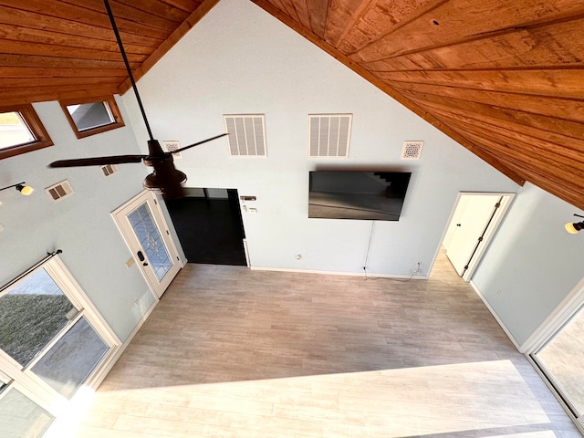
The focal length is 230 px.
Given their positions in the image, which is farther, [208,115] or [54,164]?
[208,115]

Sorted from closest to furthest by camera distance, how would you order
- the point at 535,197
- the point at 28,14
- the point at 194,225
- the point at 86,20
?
the point at 28,14 < the point at 86,20 < the point at 535,197 < the point at 194,225

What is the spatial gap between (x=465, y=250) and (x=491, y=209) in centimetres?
100

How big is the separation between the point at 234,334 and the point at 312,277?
1.79 m

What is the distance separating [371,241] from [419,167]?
58.6 inches

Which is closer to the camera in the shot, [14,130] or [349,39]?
[349,39]

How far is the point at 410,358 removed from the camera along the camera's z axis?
3377mm

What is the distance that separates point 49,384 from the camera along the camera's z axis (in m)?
2.73

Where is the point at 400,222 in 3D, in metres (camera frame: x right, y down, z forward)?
(1.88, 0.06, 4.03)

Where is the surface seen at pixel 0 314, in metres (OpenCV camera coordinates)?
(-4.88, 1.60, 3.89)

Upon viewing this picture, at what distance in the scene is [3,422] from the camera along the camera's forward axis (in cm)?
231

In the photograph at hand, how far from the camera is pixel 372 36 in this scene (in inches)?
58.9

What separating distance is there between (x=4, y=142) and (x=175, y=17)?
2.16 meters

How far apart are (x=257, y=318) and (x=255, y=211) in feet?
6.07

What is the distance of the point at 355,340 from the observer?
3605 mm

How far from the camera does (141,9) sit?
6.91 feet

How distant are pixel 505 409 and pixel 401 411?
1276mm

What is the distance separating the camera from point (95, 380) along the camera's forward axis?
10.2 ft

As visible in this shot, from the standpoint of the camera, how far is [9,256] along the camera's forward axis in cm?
220

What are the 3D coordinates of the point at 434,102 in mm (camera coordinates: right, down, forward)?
(1315, -1071, 2139)

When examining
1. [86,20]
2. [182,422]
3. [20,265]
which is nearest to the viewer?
[86,20]

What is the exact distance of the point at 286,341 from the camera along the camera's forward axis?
11.8 feet

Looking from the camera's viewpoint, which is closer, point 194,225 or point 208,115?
point 208,115
